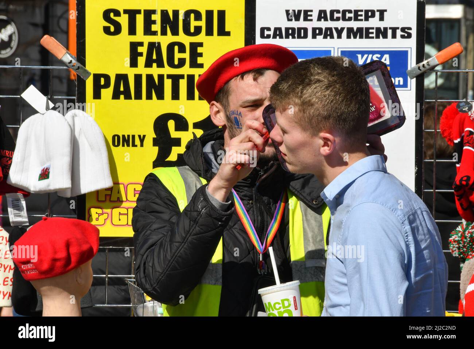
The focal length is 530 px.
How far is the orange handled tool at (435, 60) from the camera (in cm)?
311.9
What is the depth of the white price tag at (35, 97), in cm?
322.7
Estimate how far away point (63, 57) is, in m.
3.145
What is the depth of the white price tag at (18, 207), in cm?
332.2
